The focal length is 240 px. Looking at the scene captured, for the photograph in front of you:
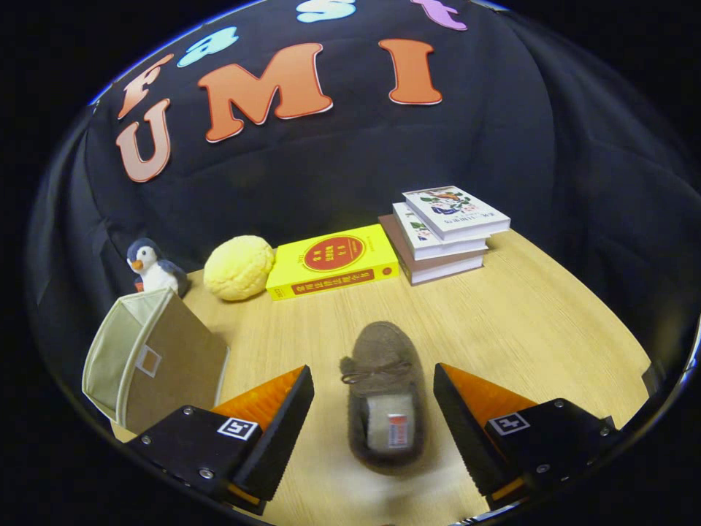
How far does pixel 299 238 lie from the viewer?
2.372ft

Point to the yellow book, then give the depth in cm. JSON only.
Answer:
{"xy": [333, 261], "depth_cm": 47.2}

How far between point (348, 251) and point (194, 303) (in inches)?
15.93

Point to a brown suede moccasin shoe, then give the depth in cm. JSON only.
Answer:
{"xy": [382, 391], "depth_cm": 20.1}

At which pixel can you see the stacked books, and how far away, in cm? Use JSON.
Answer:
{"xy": [442, 232], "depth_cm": 39.4}

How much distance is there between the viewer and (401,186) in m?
0.652

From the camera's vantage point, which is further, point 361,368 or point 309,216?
point 309,216

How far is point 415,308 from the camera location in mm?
371

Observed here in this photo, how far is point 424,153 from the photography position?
59.8cm

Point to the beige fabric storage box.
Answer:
(150,361)

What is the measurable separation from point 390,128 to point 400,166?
0.134 m

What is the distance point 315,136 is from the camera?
54.8 cm

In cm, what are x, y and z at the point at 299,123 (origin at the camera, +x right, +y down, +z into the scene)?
(-14.4, -42.0, 51.7)

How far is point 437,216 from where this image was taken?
43.8 centimetres

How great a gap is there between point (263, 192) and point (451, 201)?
50.0 centimetres

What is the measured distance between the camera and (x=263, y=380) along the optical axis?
294 millimetres

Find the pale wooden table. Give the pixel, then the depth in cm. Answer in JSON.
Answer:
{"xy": [541, 329], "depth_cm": 27.0}

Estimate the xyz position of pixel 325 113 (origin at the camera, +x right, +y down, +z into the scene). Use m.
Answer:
(-0.077, -0.448, 0.508)

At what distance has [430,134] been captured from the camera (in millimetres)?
564

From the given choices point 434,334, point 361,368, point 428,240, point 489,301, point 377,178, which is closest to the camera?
point 361,368

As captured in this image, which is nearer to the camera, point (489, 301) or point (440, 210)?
point (489, 301)

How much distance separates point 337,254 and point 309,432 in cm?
37.5
